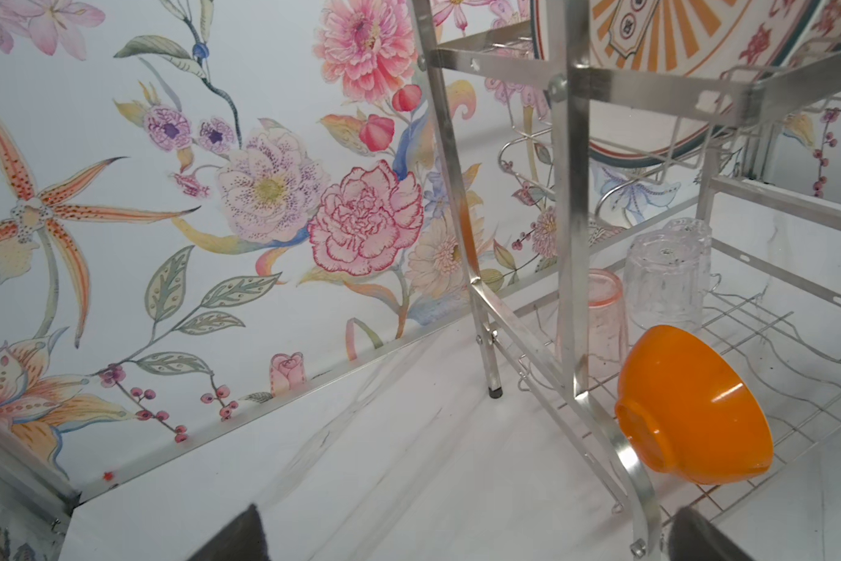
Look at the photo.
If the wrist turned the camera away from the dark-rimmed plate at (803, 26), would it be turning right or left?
left
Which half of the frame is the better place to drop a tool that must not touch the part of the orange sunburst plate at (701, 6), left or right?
left
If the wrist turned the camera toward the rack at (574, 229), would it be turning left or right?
right
